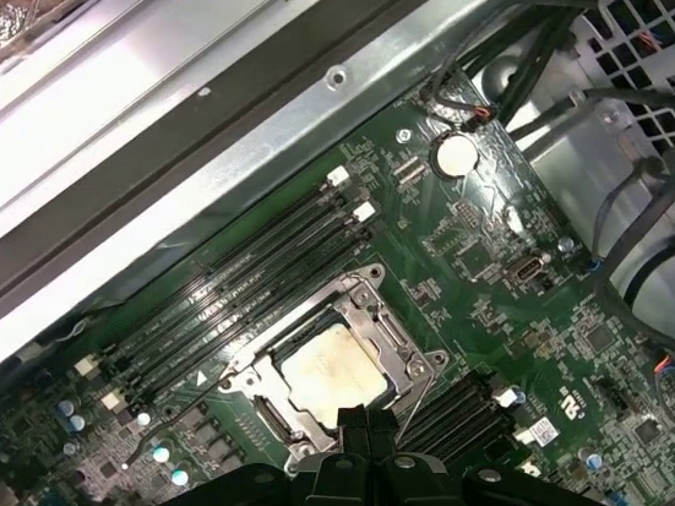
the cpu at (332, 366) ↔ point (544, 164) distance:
0.158m
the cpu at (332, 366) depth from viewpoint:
0.244m
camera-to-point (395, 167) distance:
0.246m
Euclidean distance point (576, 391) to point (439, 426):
0.078m
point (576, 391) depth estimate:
0.260m
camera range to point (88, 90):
0.260m
